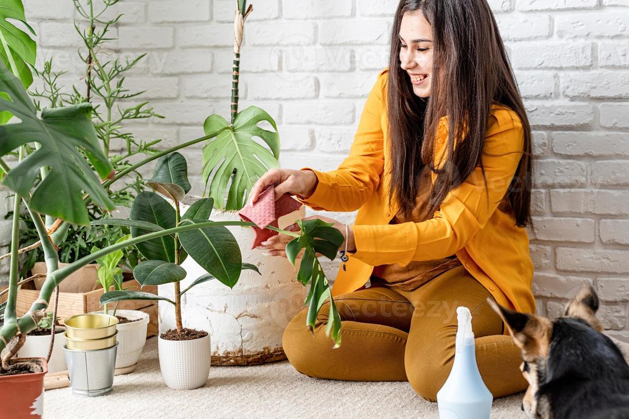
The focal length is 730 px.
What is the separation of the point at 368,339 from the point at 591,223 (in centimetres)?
84

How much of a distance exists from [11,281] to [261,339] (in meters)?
0.95

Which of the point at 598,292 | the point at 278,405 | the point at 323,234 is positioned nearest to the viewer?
the point at 323,234

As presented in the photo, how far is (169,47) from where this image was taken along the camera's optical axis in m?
2.79

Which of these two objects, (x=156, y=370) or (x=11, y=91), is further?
(x=156, y=370)

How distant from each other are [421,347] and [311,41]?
1.18 metres

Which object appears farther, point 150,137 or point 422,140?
point 150,137

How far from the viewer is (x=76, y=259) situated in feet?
8.28

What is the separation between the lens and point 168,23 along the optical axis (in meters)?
2.78

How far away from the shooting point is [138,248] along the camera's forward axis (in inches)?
81.5

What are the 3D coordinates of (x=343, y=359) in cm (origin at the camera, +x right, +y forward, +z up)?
(9, 216, -44)

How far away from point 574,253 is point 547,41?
2.29ft

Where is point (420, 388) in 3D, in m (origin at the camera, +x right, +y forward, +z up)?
(0.29, 2.00, -0.49)

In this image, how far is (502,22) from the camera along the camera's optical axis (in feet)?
7.83

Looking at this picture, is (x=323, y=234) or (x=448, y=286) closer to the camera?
(x=323, y=234)

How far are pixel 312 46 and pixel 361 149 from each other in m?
0.50

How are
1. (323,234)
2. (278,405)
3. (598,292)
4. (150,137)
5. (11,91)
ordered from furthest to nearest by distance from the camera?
(150,137)
(598,292)
(278,405)
(323,234)
(11,91)

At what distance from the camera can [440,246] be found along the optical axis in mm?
1943

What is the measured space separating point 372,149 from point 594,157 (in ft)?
2.36

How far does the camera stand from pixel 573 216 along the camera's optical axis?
7.87ft

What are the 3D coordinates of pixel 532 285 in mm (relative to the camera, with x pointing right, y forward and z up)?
(735, 2461, -255)

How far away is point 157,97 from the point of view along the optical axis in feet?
9.29

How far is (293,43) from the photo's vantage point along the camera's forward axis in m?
2.64
